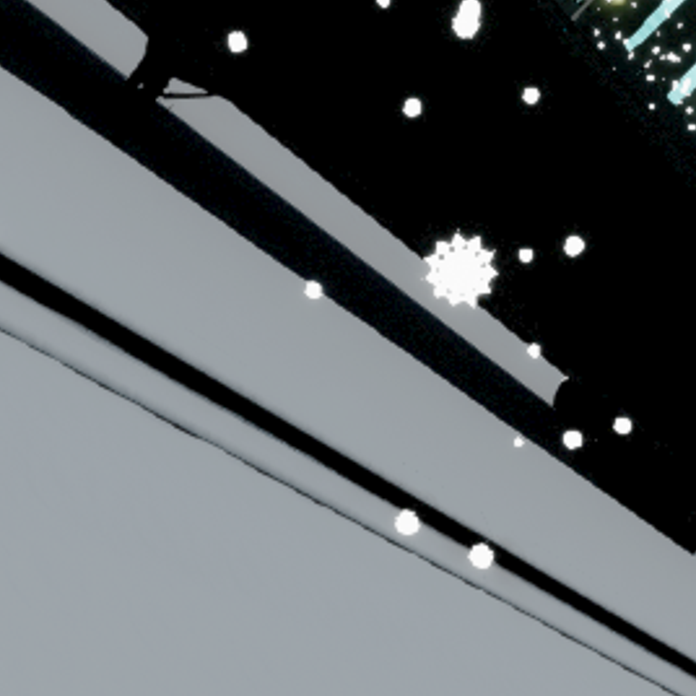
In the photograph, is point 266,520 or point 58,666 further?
point 266,520

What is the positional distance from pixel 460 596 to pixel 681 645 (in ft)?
11.7

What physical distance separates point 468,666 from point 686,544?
357 inches

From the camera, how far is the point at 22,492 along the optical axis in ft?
13.3

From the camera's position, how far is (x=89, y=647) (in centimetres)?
360

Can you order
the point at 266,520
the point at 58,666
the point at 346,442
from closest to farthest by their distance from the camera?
the point at 58,666 → the point at 266,520 → the point at 346,442

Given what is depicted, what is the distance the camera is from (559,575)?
300 inches

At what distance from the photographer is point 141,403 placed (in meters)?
5.32

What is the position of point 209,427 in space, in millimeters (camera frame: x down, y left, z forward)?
(565, 946, 5603)

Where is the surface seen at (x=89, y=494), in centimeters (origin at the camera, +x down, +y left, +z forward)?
(80, 139, 437)

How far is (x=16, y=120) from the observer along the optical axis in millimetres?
6606

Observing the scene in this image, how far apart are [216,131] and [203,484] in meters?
8.45

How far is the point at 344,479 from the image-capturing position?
644 cm

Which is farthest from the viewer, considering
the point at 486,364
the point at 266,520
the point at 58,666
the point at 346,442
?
the point at 486,364

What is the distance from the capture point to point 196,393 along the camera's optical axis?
5825 mm

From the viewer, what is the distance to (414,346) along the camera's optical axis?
11.7 meters

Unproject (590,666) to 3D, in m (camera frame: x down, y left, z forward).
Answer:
(2.93, -2.22, 7.37)

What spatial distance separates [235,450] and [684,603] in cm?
703

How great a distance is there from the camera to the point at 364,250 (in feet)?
44.9

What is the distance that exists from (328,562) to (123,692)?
2176 millimetres

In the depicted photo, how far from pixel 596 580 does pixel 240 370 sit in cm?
462

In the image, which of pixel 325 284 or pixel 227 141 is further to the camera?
pixel 227 141

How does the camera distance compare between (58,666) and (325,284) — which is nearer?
(58,666)
